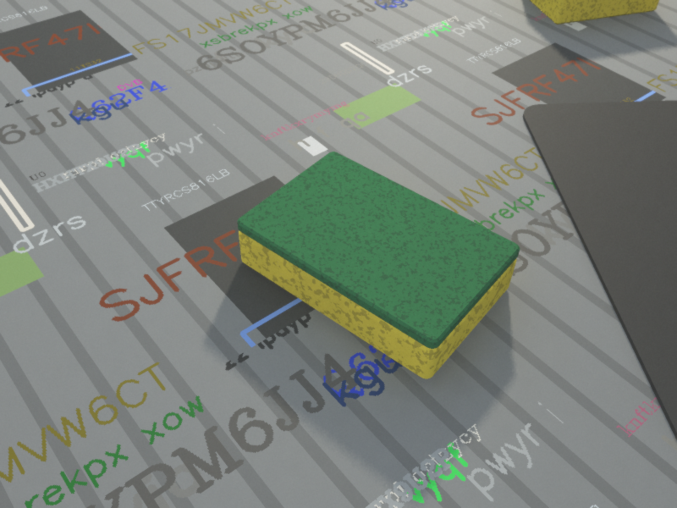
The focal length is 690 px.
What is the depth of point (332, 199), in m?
0.328
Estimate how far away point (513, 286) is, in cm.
32.9
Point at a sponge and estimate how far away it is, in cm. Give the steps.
Location: (378, 260)
Edges: (280, 188), (481, 318)
Size in the image = √((481 - 280)² + (318 - 188)²) = 239 px
Real size ≈ 11.3 cm
Distance = focal length · real size / size in the image = 690 · 11.3 / 239 = 32.6 cm
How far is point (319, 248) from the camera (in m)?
0.304
